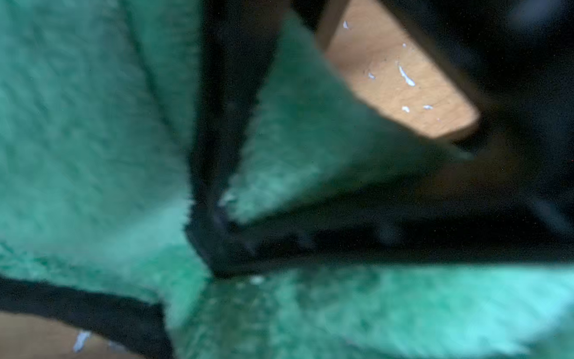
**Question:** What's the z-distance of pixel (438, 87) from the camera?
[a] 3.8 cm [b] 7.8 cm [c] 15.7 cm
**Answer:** [c] 15.7 cm

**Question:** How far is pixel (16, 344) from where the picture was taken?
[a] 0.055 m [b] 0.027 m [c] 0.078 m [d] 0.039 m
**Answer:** [c] 0.078 m

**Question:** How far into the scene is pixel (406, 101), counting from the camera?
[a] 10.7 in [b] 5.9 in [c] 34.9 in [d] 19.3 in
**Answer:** [b] 5.9 in

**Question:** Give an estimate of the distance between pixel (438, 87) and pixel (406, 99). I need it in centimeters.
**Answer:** 2.1 cm

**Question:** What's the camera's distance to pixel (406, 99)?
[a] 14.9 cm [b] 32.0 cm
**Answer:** [a] 14.9 cm

